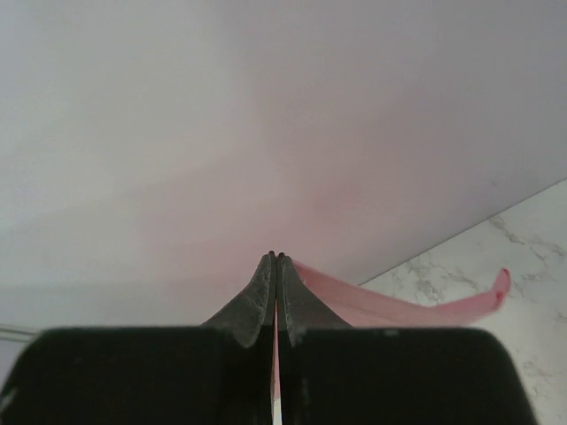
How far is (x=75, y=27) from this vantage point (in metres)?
0.304

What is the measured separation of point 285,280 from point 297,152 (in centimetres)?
34.0

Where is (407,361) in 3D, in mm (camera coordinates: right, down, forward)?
(12, 14, 32)

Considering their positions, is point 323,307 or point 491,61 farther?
point 491,61

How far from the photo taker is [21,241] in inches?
21.92

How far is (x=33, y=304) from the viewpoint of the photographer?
2.451ft

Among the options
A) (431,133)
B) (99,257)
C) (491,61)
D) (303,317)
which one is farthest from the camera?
(99,257)

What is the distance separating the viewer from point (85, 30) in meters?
0.306

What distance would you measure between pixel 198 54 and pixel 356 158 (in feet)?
0.746

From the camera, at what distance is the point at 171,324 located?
88.1 cm

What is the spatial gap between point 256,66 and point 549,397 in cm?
52.9

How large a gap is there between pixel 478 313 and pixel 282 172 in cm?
37.6

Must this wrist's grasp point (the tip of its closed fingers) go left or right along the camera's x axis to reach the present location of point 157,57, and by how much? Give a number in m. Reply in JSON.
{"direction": "left", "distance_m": 0.117}

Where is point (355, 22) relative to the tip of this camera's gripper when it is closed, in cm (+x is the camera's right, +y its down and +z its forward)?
(6.9, -19.4, 16.2)

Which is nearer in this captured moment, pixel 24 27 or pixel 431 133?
pixel 24 27

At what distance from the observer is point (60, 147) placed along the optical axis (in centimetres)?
41.0

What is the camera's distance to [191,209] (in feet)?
1.689

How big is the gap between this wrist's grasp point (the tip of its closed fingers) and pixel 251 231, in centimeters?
42.1

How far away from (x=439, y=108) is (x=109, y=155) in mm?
396

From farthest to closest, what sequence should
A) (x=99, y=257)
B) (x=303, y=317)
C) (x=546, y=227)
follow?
(x=99, y=257) > (x=546, y=227) > (x=303, y=317)

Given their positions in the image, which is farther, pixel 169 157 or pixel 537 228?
pixel 537 228

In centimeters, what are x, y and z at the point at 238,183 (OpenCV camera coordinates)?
(-5.9, -4.1, 47.5)

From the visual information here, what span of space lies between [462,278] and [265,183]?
0.367m

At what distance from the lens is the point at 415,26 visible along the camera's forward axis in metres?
0.316

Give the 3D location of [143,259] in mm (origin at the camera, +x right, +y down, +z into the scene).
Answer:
(-250, 84, 622)

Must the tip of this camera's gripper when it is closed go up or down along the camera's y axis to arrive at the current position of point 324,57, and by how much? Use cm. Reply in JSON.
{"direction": "up", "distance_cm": 17.3}

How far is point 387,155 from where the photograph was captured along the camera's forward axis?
1.461 feet
